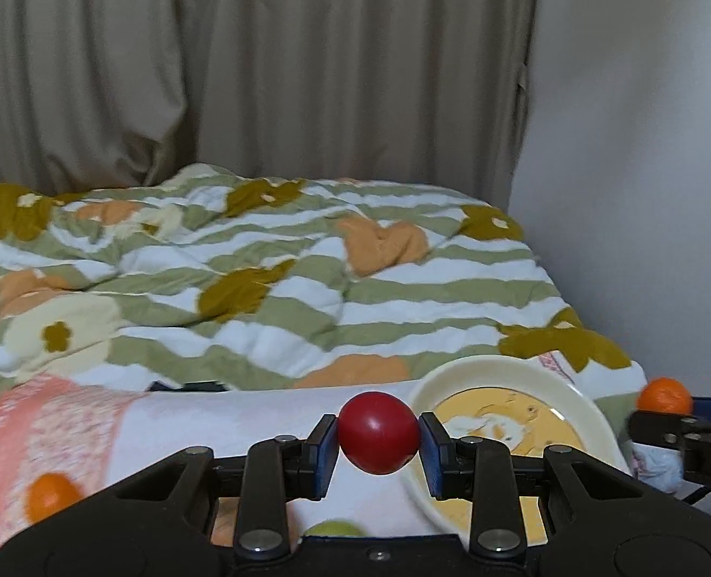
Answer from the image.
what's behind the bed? A long curtain hangs behind the bed.
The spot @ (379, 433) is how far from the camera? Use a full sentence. Measured from the camera, the spot @ (379, 433) is 0.128 meters away.
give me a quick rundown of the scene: A black gripper is holding a shiny red ball-like item above a light cloth, with a pale-rimmed plate and some round orange and green items nearby. Behind that is a bed with a striped, flower-patterned cover, in front of a drawn curtain and a plain wall.
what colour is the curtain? The curtain is a grey-brown taupe.
